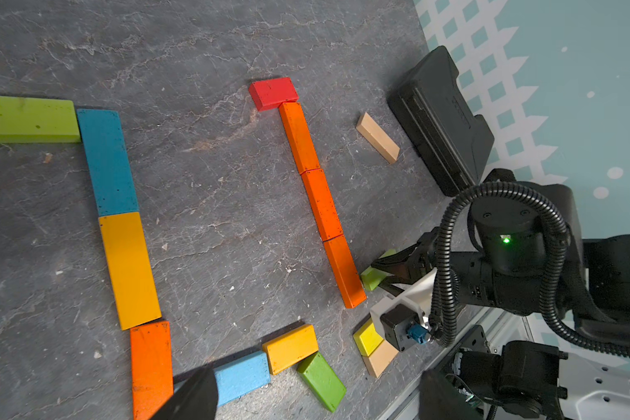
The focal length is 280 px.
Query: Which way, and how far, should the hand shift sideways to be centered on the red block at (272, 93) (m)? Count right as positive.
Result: -0.05
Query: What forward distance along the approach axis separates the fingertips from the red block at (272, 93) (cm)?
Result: 33
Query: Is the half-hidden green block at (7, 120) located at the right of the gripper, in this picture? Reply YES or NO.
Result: NO
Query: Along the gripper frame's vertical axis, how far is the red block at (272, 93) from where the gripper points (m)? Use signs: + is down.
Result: -0.07
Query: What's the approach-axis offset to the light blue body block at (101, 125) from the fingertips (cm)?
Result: 19
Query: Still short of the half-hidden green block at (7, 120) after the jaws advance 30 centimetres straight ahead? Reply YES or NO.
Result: NO
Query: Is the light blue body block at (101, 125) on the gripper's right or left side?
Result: left
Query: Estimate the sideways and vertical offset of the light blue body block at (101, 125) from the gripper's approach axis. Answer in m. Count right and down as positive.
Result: (-0.19, -0.05)
